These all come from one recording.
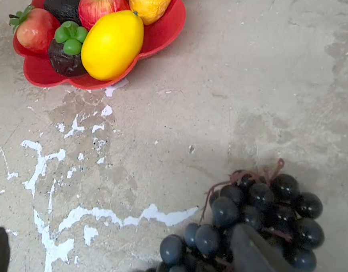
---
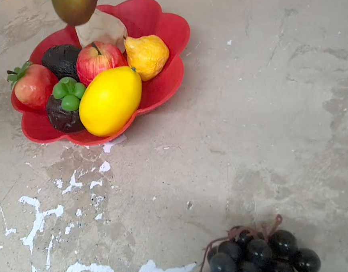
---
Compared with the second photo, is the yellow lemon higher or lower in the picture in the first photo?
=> Higher.
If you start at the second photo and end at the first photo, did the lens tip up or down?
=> Down.
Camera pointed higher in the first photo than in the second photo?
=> No.
